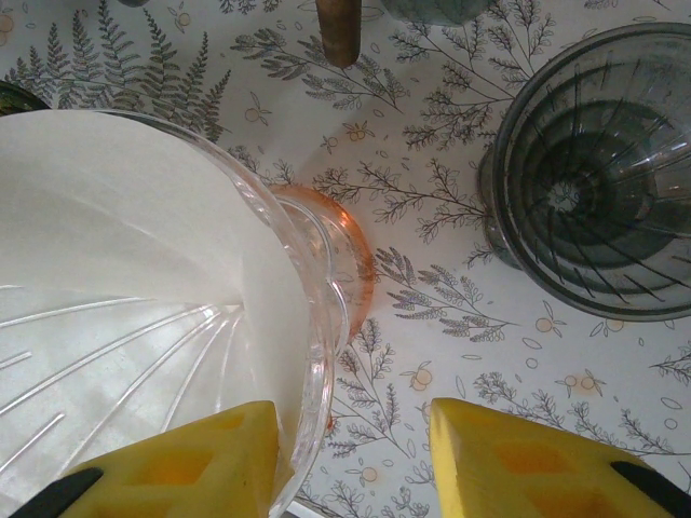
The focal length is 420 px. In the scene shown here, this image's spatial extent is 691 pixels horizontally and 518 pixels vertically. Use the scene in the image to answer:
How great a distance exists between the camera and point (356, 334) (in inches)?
9.87

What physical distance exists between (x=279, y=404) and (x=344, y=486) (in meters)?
0.200

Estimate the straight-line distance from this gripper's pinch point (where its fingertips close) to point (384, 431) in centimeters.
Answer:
17.3

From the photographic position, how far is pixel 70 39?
0.267 m

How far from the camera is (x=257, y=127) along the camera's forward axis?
0.828 feet

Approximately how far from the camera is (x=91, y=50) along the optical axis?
0.870 ft

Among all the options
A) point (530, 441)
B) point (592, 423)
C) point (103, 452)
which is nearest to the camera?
point (530, 441)

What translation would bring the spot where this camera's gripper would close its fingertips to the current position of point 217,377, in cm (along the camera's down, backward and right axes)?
(0.1, -3.5, -4.1)

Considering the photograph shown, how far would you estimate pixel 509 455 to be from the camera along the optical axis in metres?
0.072

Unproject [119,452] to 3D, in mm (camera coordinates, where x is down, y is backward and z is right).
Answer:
(32, -69, -38)

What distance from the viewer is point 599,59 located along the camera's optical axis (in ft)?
0.504

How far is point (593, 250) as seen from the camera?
0.193 meters

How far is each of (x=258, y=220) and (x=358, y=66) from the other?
18.9 centimetres

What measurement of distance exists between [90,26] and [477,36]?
0.784ft

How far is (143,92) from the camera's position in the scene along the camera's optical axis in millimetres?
262

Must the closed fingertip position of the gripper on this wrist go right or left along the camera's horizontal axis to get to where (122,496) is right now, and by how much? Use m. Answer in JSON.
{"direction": "left", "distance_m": 0.033}

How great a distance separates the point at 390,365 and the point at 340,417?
4.5cm

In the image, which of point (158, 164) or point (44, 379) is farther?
point (44, 379)

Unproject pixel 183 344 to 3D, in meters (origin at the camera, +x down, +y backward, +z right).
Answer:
(0.027, -0.134, -0.053)

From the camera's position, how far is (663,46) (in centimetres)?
14.8

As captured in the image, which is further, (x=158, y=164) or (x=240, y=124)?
(x=240, y=124)

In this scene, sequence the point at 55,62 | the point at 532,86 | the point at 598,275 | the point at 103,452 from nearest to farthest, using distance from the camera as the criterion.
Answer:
the point at 103,452, the point at 532,86, the point at 598,275, the point at 55,62

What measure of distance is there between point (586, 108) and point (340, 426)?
212mm

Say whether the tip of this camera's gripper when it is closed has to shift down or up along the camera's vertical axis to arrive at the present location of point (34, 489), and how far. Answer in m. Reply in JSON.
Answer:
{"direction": "down", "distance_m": 0.024}

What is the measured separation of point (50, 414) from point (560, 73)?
0.650 feet

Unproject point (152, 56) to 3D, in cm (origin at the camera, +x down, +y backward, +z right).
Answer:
(-12.6, -25.9, -12.2)

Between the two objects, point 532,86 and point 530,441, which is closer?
point 530,441
